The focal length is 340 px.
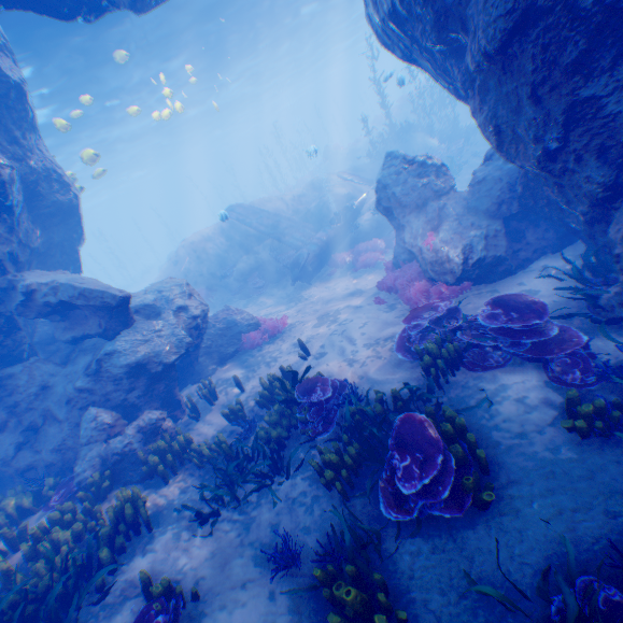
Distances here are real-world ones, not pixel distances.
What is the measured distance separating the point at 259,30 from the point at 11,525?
100.0 feet

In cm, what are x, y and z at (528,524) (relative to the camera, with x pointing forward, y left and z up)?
(419, -267, -263)

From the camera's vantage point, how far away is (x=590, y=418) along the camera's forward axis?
466cm

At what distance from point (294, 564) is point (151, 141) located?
147 ft

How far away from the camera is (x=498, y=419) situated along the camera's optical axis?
5.60 metres

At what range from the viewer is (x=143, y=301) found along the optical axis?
34.1 ft

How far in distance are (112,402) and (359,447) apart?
21.4ft

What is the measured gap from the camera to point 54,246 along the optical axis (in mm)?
11285

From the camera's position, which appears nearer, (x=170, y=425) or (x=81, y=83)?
(x=170, y=425)

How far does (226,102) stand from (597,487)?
154ft

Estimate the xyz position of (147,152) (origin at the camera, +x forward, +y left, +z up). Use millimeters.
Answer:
(43606, 20543, 19889)

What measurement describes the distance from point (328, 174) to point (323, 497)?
23.9m

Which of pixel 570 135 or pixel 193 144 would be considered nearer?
pixel 570 135

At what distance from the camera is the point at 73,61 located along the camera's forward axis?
16.3 m

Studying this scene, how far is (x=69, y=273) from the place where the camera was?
1003cm

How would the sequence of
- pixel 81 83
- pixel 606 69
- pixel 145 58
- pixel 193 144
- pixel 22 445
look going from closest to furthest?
pixel 606 69
pixel 22 445
pixel 81 83
pixel 145 58
pixel 193 144

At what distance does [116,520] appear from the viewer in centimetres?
610

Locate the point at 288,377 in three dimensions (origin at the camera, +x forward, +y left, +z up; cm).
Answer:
(922, 61, -179)

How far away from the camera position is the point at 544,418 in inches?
207

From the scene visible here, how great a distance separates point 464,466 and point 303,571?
277 cm

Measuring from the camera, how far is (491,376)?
6.41 metres

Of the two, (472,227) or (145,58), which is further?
(145,58)

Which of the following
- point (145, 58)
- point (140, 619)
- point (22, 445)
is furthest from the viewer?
point (145, 58)
